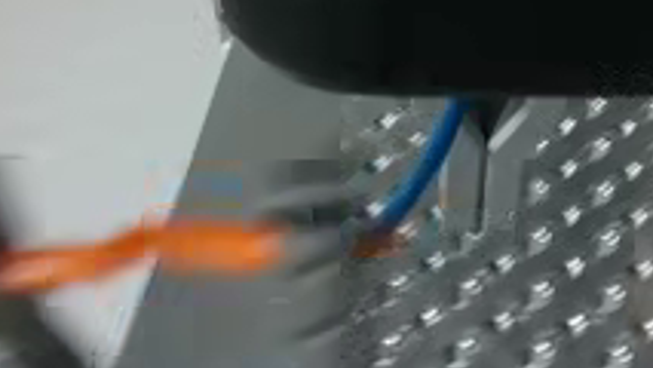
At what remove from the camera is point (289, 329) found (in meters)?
0.259

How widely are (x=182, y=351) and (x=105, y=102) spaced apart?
1229mm

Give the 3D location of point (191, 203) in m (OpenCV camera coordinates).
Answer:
(-0.042, 0.006, 0.297)

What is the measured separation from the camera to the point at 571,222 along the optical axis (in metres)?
0.278

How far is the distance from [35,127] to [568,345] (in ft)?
4.146

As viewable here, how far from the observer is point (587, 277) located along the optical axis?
260mm

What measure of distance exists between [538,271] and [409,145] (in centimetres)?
6.5

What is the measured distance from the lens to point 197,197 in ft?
0.979

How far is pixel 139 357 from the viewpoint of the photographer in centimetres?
25.8

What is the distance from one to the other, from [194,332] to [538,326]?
94 mm

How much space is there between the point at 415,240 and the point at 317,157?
0.160 ft

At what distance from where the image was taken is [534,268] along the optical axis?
264 millimetres

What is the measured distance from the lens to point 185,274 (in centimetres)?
27.7

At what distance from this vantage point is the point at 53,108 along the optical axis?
143.3 cm

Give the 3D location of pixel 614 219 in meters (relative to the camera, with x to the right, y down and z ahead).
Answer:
(0.086, 0.011, 0.273)

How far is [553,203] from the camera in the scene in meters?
0.281

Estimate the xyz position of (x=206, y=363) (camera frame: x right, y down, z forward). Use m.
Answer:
(-0.032, 0.048, 0.255)
